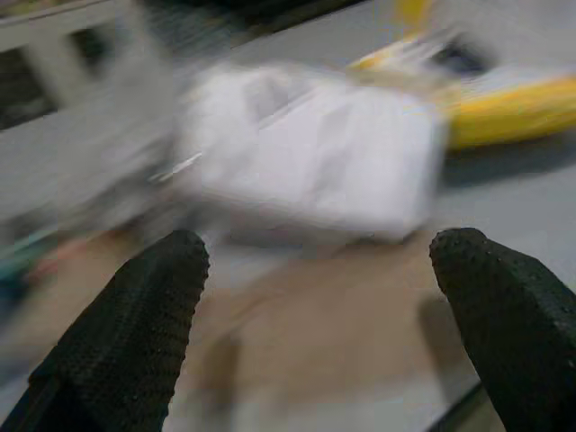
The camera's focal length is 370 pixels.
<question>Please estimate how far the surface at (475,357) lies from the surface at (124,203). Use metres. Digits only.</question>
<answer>0.155</answer>
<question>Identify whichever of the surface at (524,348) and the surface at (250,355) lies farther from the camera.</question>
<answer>surface at (250,355)</answer>
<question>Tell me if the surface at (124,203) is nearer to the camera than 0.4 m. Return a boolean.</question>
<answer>True</answer>
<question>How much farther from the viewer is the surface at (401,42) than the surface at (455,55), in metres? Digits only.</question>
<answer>0.041</answer>
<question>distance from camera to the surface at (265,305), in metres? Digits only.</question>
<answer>0.146</answer>
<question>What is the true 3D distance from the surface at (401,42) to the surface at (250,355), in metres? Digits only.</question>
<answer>0.273</answer>
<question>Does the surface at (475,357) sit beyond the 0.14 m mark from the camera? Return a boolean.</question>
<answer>False</answer>
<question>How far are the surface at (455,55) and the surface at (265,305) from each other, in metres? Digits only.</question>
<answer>0.222</answer>
